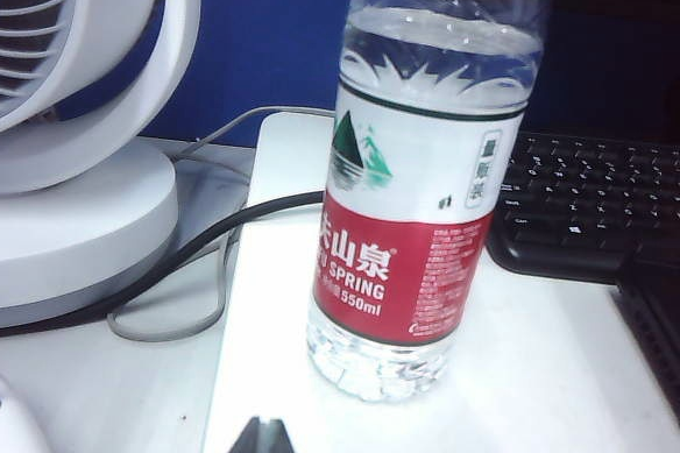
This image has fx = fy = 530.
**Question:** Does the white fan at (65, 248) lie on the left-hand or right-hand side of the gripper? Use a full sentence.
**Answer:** The white fan at (65, 248) lies to the gripper's left.

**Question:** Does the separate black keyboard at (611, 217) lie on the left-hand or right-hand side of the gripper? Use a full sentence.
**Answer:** The separate black keyboard at (611, 217) lies to the gripper's right.

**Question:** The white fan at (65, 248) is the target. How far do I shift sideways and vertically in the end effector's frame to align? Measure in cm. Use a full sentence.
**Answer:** The sideways and vertical offset from the gripper's axis to the white fan at (65, 248) is 10.8 cm to the left and 5.4 cm down.

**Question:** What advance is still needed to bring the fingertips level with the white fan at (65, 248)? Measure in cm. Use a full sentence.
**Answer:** Projected onto the approach axis, the distance from the fingertips to the white fan at (65, 248) comes to 14.0 cm.

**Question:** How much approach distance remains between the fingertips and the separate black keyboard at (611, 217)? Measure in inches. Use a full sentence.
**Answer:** To be level with the separate black keyboard at (611, 217), the gripper must still advance 8.3 in.

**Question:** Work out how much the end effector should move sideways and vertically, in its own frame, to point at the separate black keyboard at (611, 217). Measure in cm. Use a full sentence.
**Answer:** To center the separate black keyboard at (611, 217) on the tool axis, the gripper moves 18.1 cm to the right and 7.6 cm down.

